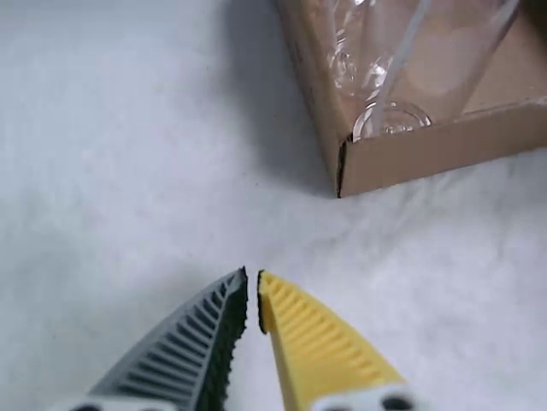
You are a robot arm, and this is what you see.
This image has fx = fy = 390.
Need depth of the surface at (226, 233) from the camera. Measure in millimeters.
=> 179 mm
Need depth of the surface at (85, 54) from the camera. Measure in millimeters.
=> 226 mm
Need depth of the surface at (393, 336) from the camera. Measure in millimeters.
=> 153 mm
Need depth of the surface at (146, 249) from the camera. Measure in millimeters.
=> 182 mm
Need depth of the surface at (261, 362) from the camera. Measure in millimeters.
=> 156 mm
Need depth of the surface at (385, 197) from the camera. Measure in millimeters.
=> 173 mm
